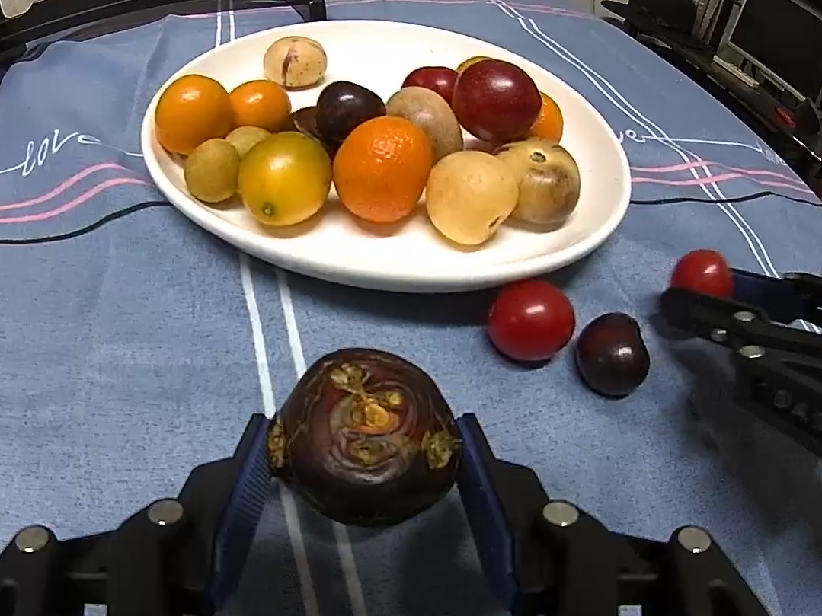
The true width of the dark fruit @ (365,434) is 4 cm.
Relative to the camera, the dark fruit @ (365,434) sits at a depth of 10 cm.
